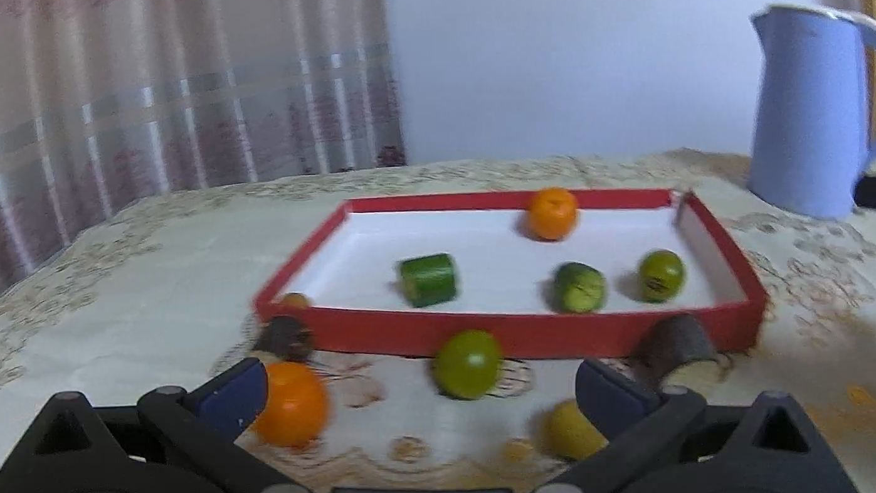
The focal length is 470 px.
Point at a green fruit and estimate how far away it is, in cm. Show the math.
Pixel: (465, 367)
Opposite edges: (458, 397), (475, 330)
Size in pixels = √((475 − 458)² + (397 − 330)²) = 69 px
Real size ≈ 3.5 cm
Distance from the camera = focal length × real size / size in pixels = 470 × 3.5 / 69 = 23.8 cm
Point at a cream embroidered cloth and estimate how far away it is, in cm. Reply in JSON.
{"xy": [145, 305], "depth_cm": 35.6}
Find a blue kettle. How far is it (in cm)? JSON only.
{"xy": [813, 146], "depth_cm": 35.6}
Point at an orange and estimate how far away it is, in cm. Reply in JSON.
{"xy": [295, 415], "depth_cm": 20.5}
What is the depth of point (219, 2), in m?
0.801
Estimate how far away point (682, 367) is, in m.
0.194
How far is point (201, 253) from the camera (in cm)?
44.5
